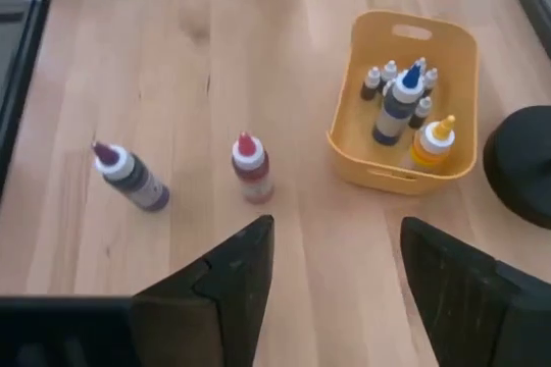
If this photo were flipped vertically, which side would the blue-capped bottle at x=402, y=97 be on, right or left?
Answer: right
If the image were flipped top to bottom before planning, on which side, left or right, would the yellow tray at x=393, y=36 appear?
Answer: right
